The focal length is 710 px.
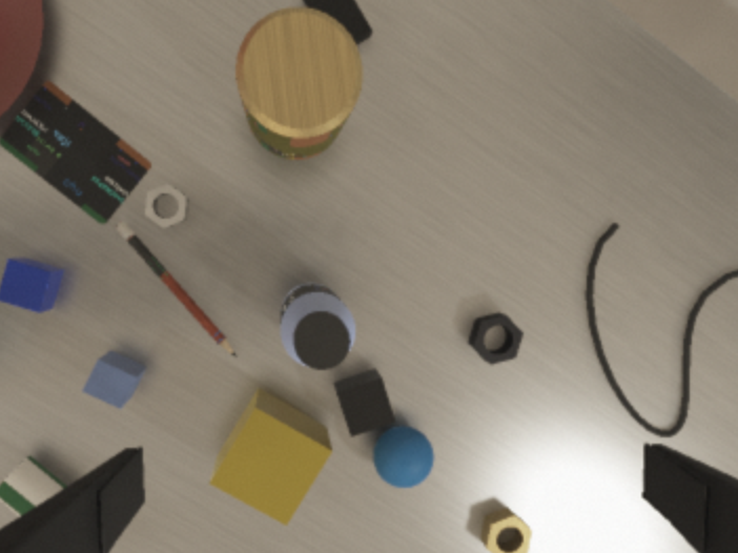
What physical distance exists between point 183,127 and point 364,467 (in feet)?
0.89

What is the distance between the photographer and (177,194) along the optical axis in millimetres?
469

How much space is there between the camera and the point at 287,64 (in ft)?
1.20

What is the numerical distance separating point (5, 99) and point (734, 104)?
1.650ft

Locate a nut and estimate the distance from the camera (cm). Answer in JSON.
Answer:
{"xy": [154, 200], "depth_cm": 47.0}

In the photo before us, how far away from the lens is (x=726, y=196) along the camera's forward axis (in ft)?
1.74

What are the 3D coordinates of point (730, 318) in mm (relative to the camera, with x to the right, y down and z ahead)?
(271, 32, 538)

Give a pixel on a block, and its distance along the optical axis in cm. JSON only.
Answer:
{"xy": [272, 457], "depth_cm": 44.4}

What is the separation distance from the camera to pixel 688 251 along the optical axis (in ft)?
1.74

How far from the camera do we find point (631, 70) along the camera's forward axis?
51.6cm

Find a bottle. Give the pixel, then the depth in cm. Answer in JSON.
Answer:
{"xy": [316, 329], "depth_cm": 36.8}

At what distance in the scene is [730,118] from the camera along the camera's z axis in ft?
1.73

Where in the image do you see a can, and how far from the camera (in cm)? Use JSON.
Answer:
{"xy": [297, 80], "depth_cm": 36.8}

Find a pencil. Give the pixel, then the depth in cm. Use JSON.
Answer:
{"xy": [173, 287], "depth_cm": 47.9}

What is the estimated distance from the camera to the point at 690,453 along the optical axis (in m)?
0.54

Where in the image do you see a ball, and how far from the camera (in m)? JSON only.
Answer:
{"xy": [402, 457], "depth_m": 0.470}

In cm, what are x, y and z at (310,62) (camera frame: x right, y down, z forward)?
(-3.1, -11.0, 36.8)

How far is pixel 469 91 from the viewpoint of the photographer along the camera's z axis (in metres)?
0.50
